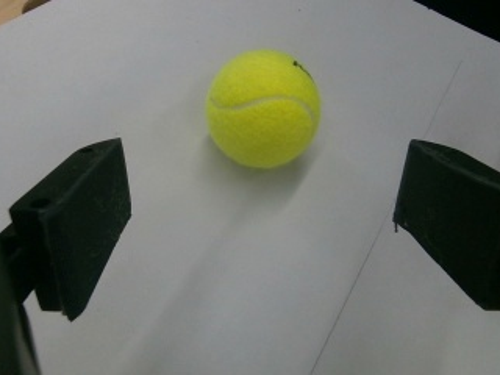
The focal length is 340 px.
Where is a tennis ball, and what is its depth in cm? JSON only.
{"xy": [263, 100], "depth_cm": 16.9}
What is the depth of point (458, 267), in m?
0.079
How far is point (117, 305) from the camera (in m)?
0.165
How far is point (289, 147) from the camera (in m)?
0.183
